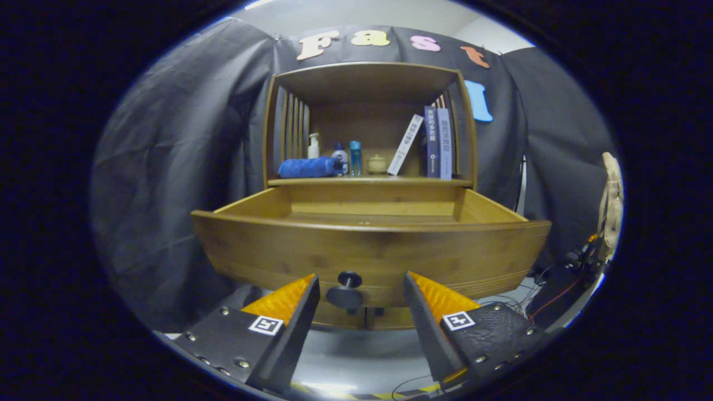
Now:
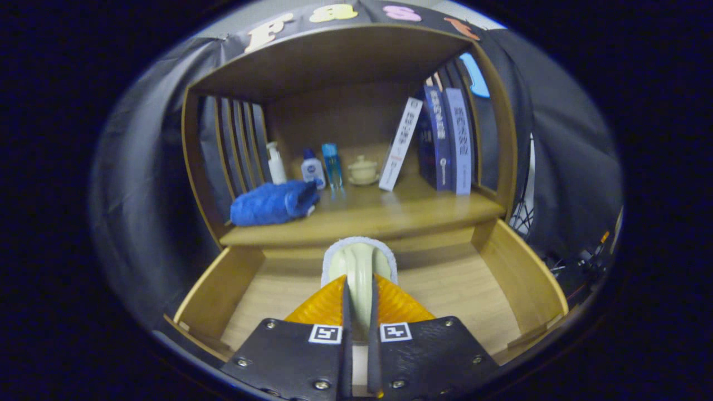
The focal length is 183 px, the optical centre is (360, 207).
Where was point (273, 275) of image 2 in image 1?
[296, 219]
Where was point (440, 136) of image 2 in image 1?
[431, 139]
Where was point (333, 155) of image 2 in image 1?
[357, 149]
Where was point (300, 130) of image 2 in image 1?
[335, 130]
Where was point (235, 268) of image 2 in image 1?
[271, 203]
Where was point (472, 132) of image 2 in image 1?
[453, 137]
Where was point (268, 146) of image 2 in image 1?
[311, 135]
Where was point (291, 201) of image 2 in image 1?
[329, 163]
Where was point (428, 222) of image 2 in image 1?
[415, 180]
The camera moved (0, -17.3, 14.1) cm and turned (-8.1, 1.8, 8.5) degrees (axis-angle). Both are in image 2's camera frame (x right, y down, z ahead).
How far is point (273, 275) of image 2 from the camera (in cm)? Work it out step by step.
Same point in image 1: (296, 219)
Lens distortion: too large to triangulate
Depth ≈ 33.7 cm
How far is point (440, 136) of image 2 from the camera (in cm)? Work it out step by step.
Same point in image 1: (431, 139)
Lens distortion: too large to triangulate
Depth ≈ 31.8 cm
